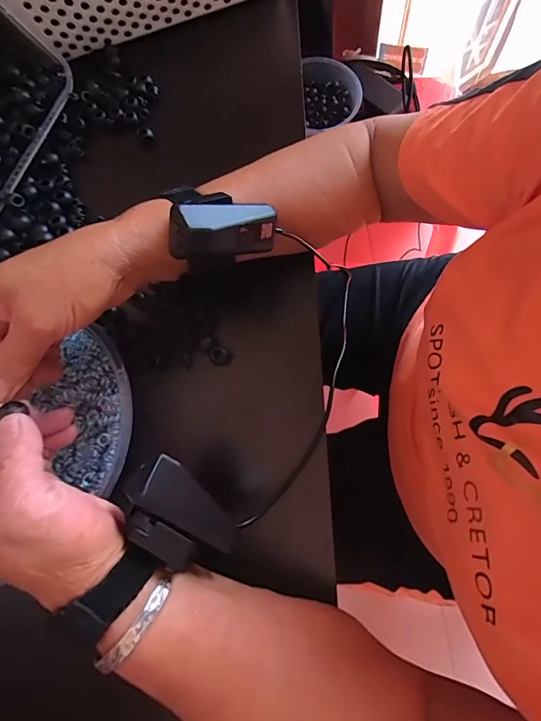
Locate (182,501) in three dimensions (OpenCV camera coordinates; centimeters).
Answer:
(-4.8, 7.6, 27.0)

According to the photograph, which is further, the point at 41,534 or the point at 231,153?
the point at 231,153

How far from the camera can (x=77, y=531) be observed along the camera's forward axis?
23.9 centimetres

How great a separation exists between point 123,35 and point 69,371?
348 mm

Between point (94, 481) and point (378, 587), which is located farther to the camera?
point (378, 587)

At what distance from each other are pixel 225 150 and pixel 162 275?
31.3 cm

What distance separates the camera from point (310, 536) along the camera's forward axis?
0.329 metres

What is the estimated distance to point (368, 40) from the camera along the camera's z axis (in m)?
0.609

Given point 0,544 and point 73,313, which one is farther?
point 73,313

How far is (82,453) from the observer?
0.335 m

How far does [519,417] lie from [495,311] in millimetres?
61

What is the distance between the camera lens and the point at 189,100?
0.463 m

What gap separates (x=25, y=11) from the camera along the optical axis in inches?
13.23

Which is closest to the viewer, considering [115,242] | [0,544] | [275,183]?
[0,544]

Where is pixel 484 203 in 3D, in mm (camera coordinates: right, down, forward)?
(129, -95, 219)

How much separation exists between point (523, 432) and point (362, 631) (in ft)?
0.572

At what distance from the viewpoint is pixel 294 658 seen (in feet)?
0.863

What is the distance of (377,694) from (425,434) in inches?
5.64

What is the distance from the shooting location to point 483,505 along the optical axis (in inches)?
9.65

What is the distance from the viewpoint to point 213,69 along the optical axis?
0.453 m

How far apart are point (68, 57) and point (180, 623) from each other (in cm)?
50.0

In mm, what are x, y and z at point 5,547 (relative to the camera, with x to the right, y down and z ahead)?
(-121, 81, 229)

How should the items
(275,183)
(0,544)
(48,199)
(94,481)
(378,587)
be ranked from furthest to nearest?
(378,587)
(48,199)
(94,481)
(275,183)
(0,544)
